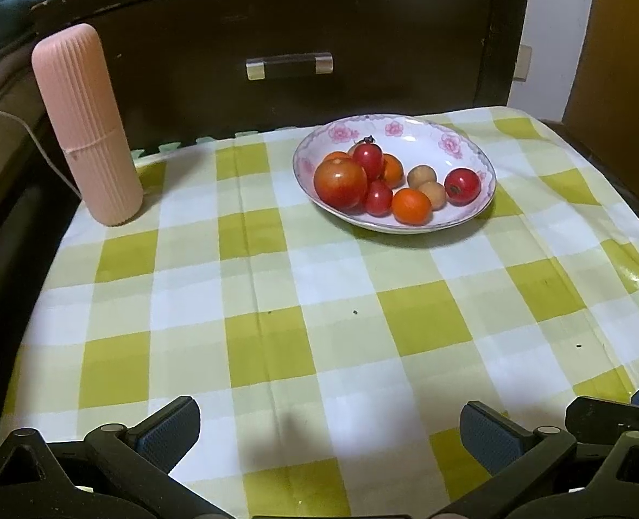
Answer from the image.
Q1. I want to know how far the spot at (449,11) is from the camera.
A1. 376 mm

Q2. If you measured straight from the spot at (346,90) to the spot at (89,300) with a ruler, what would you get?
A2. 344 mm

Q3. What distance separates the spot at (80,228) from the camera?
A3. 355 mm

